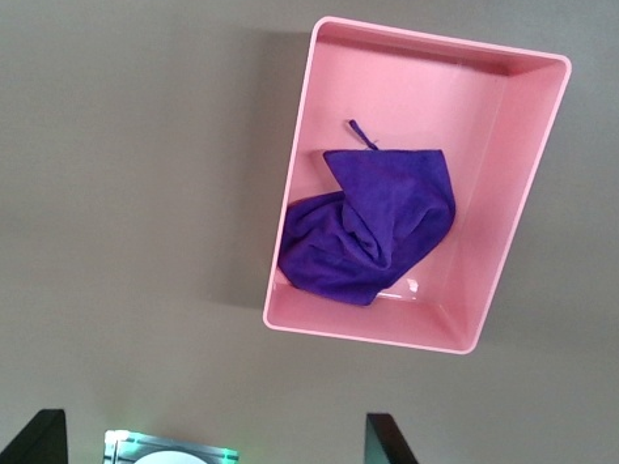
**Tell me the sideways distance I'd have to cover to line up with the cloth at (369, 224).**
14.0 cm to the right

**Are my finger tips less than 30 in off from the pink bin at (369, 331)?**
Yes

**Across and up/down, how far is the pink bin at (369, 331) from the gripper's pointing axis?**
14.5 cm to the right / 9.2 cm down

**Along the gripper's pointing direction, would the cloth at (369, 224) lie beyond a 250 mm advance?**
Yes

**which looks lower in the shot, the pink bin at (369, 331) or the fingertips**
The fingertips

